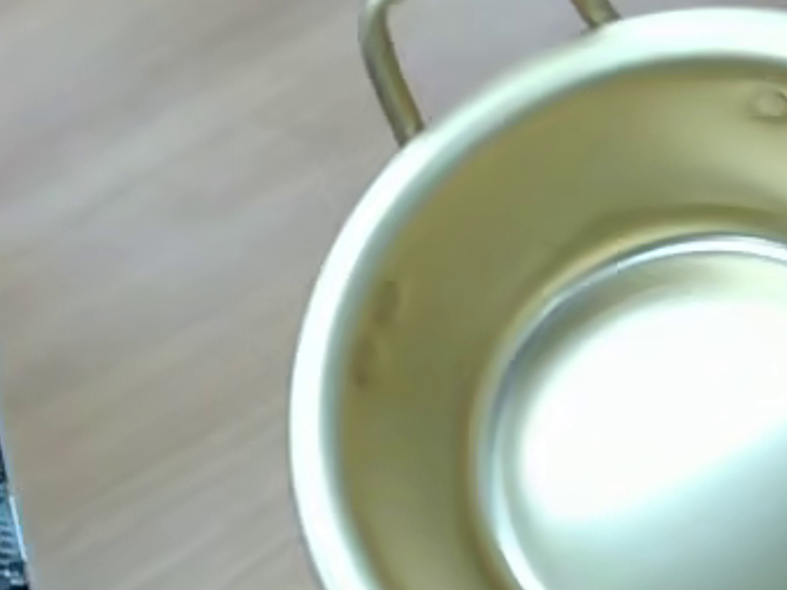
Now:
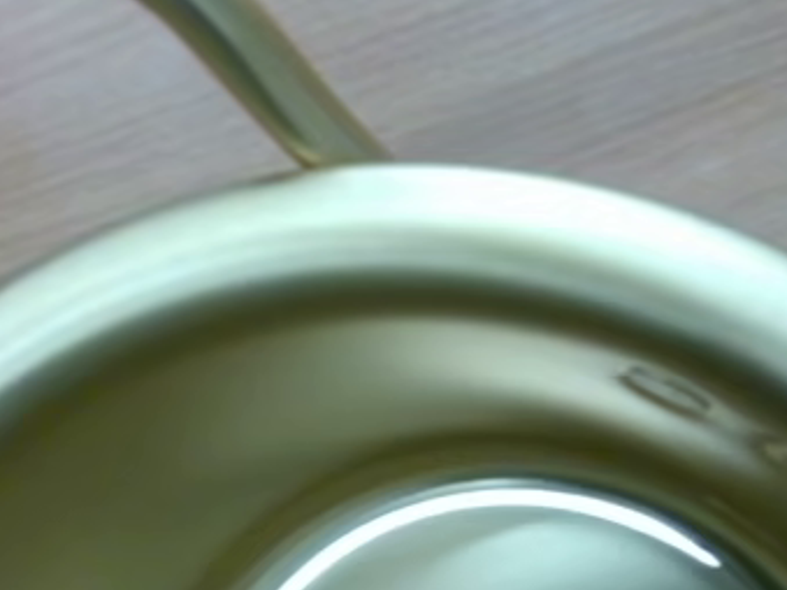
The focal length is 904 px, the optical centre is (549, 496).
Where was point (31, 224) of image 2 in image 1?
hidden
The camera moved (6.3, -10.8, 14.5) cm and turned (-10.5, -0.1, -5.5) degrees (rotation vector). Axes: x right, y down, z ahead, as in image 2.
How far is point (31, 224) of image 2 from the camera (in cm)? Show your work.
In image 1: hidden, so can't triangulate
Depth ~ 16.5 cm
